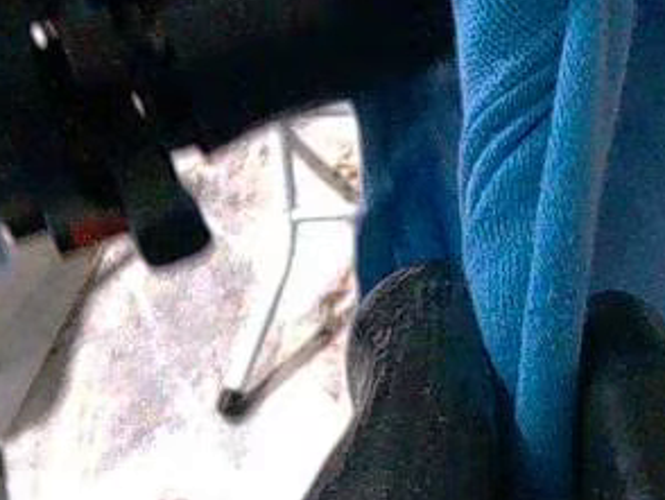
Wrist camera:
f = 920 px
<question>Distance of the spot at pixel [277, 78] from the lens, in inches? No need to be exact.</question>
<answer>about 7 inches</answer>
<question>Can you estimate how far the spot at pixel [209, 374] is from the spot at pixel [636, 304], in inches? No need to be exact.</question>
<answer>about 41 inches</answer>
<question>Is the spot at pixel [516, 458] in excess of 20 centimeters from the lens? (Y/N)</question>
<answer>N</answer>
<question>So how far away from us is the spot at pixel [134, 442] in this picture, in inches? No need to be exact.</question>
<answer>about 42 inches</answer>
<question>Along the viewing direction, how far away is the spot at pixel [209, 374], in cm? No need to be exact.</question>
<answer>about 111 centimeters</answer>
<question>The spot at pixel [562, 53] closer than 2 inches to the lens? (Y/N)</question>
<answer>N</answer>
